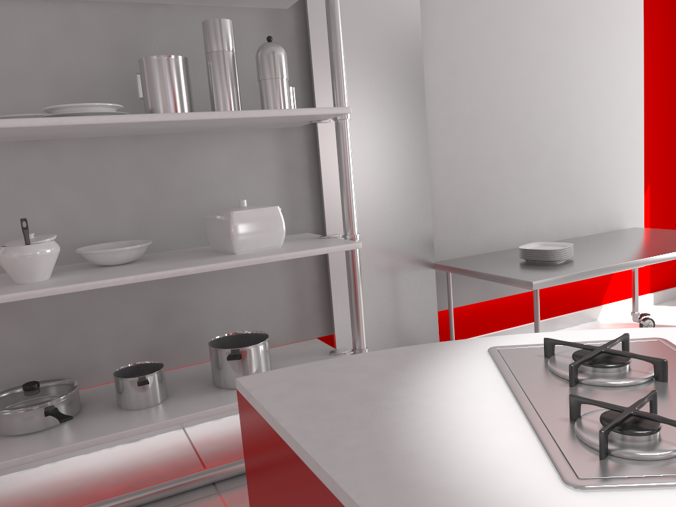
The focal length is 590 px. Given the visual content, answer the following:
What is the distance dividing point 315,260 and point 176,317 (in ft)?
2.29

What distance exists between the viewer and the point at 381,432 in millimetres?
751

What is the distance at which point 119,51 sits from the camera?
2342 mm

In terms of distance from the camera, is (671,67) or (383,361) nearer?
(383,361)

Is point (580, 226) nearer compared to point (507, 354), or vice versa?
point (507, 354)

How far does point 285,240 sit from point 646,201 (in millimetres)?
3041

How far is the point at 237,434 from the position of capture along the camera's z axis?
278cm

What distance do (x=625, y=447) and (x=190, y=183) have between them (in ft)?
7.09

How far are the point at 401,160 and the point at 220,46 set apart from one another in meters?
1.13

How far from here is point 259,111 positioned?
2024mm

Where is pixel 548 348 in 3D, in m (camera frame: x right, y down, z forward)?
(0.34, 0.15, 0.95)

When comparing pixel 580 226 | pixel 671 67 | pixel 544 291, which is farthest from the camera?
pixel 671 67

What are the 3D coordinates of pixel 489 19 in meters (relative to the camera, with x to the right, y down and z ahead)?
(0.81, -1.24, 3.11)

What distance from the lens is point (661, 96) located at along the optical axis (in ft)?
13.8

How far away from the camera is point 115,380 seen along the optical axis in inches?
83.2

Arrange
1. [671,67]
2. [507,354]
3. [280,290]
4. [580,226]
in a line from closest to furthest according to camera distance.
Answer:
[507,354]
[280,290]
[580,226]
[671,67]

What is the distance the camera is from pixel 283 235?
90.0 inches

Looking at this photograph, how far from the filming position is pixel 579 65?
135 inches

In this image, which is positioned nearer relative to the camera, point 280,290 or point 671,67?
point 280,290

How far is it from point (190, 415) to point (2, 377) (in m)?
0.84

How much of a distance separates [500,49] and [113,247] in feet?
7.34

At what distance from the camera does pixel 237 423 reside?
2.90m

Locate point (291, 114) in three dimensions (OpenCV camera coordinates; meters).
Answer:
(-0.16, -0.49, 2.07)
